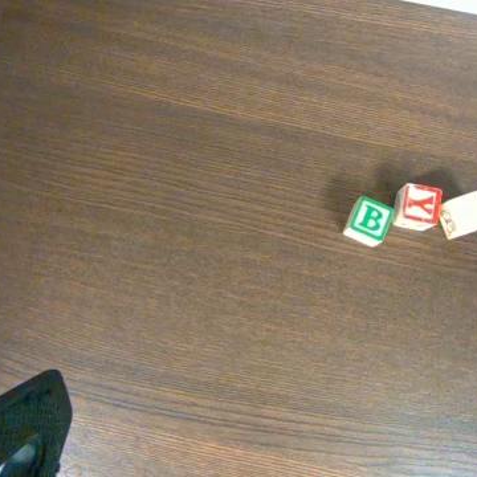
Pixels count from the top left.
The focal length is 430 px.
Question: Given the gripper's current pointing direction, how far ahead of the fingertips is the pale block located at (465, 213)? Report lengths in inches. Format: JSON
Answer: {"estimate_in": 10.0}

Question: Which way is the red-lettered cube located at (416, 203), left or right of the gripper jaws? Format: JSON
Answer: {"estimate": "right"}

Question: How far forward along the gripper's axis does the red-lettered cube located at (416, 203) sit relative to the gripper's fingertips? Report lengths in inches. Format: JSON
Answer: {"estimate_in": 10.2}

Question: right of the claw: the pale block located at (465, 213)? Format: JSON
Answer: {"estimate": true}

